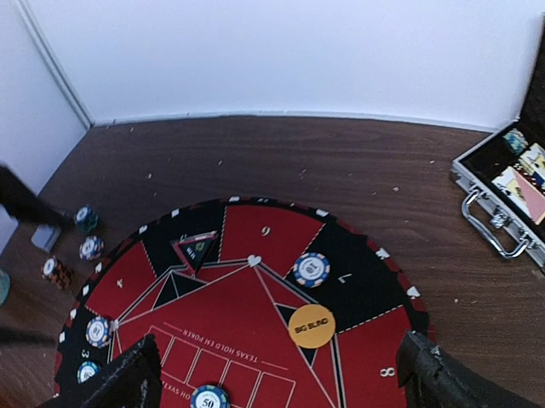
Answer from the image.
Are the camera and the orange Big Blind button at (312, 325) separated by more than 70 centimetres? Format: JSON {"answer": false}
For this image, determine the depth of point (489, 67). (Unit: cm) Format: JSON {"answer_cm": 35.1}
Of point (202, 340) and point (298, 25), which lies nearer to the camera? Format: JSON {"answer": "point (202, 340)"}
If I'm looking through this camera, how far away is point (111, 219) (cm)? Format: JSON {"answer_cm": 44.0}
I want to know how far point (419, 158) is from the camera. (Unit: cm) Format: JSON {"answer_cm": 40.5}
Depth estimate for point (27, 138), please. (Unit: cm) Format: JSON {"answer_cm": 54.3}
